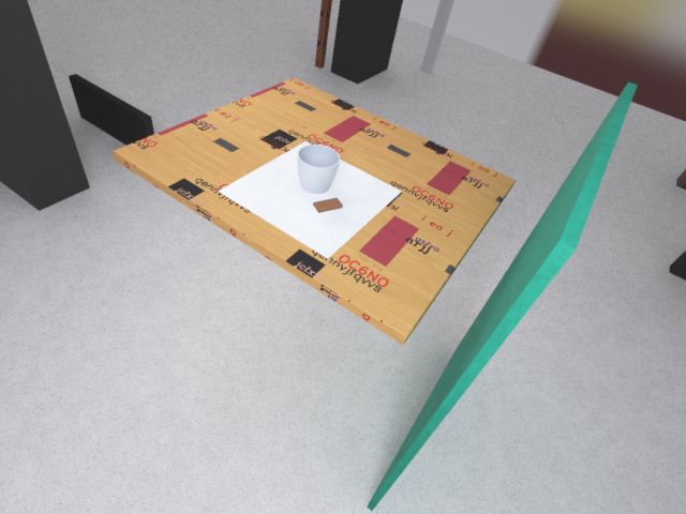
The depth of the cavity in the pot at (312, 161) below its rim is 8 centimetres.
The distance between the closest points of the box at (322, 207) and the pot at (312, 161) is 3 centimetres.
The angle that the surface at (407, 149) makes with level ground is 0 deg.
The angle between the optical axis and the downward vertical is 45 deg.
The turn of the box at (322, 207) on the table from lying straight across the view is 28 deg.
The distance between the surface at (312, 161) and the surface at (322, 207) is 15 centimetres.
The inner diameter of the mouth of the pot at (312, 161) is 10 centimetres.
